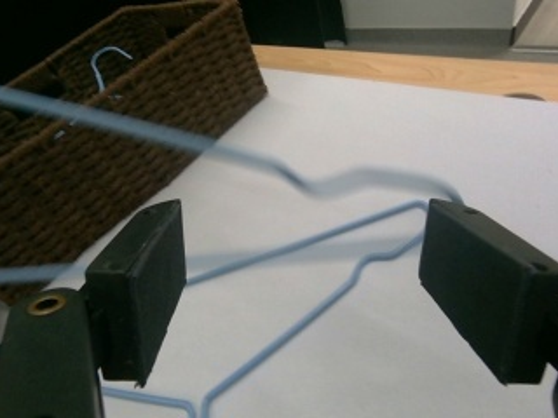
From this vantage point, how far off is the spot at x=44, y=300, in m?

0.07 m

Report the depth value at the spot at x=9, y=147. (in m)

0.51 m

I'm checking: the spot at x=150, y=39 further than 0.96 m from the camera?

Nope

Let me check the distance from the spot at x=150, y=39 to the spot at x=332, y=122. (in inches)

13 in

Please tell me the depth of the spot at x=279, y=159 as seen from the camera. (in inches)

16 in

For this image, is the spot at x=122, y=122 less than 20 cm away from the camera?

Nope

